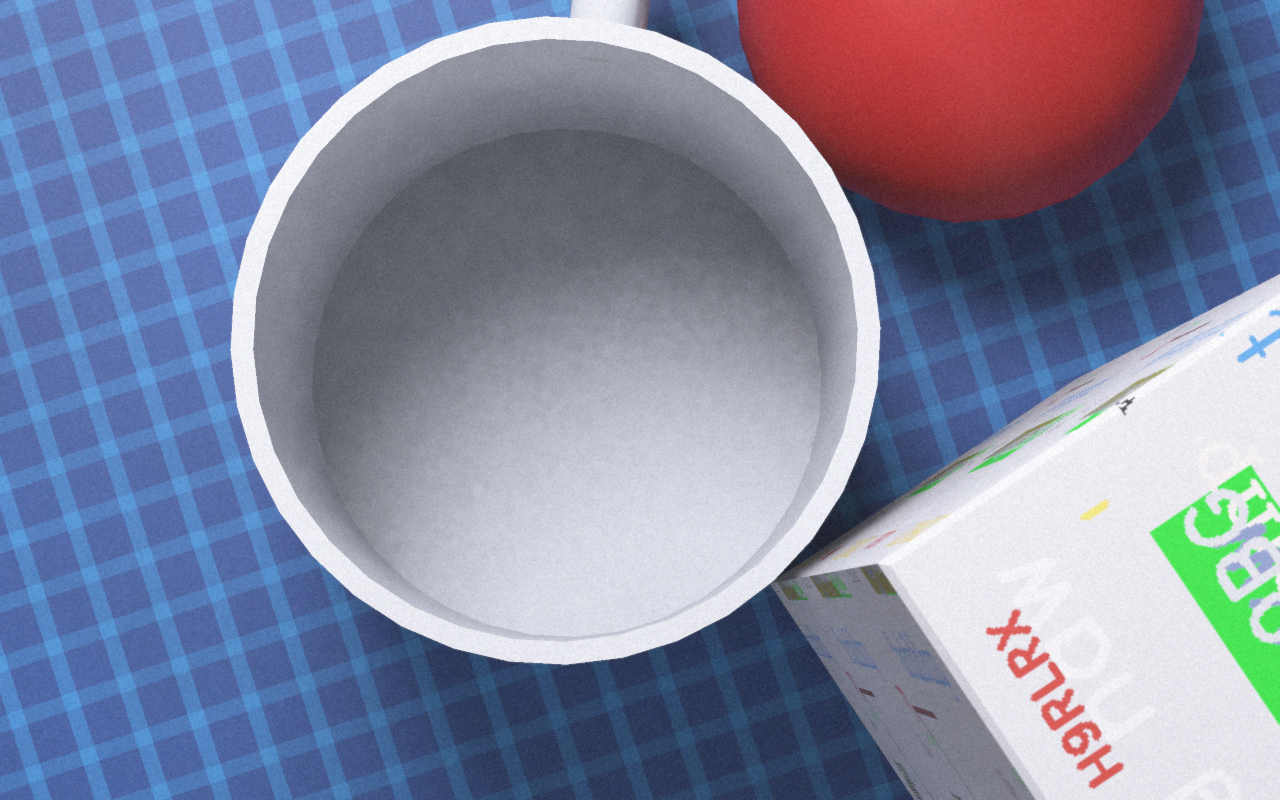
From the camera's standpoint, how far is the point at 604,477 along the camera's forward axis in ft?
1.935

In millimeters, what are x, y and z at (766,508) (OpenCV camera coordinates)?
(20, 17, 590)

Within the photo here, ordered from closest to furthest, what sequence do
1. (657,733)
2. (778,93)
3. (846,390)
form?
1. (846,390)
2. (778,93)
3. (657,733)

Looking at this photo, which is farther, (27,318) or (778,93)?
(27,318)

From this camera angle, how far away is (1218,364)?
0.338m

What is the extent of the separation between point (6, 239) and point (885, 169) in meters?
0.145

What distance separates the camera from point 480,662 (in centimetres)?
59.2

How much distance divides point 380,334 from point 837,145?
0.280 feet

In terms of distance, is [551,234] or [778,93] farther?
[551,234]

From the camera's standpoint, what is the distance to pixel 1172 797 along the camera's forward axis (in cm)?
33.5

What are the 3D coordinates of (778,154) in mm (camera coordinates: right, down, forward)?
(19, -34, 513)

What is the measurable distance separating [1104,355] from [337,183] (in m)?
0.135

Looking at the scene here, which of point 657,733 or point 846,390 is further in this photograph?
point 657,733

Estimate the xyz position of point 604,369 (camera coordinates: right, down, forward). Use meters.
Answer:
(-0.006, -0.005, 0.591)

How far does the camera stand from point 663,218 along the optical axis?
0.592 metres

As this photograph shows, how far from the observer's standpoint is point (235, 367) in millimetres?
497

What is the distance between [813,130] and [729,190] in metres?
0.042

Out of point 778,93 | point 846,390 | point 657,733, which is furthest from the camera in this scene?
point 657,733

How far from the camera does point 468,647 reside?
495mm

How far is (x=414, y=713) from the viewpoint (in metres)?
0.592

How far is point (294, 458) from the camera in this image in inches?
20.77

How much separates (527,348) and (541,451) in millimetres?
17

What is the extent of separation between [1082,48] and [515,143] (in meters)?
0.101
